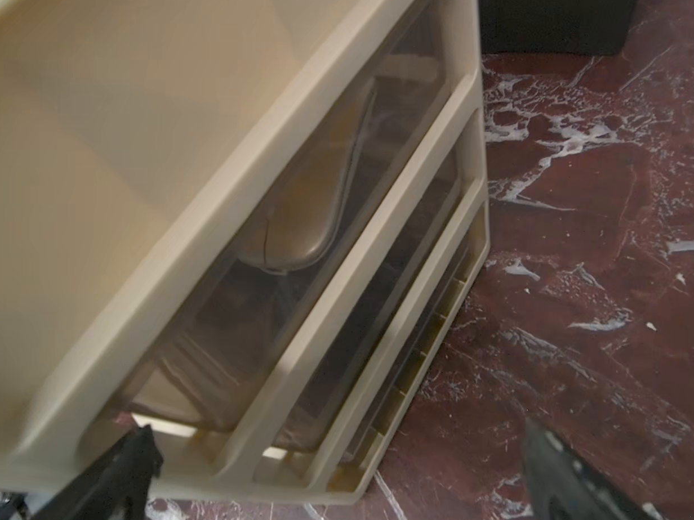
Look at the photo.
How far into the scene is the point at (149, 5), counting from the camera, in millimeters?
74mm

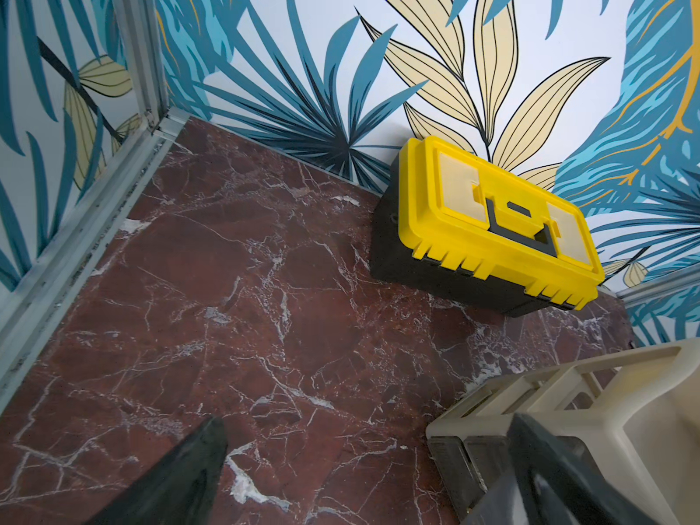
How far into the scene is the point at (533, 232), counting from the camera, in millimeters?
434mm

